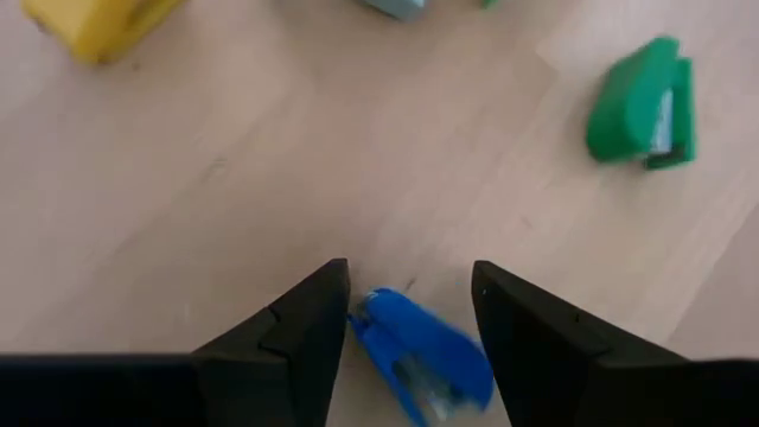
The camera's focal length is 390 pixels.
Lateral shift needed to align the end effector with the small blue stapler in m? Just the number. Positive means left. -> -0.003
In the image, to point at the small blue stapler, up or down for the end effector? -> down
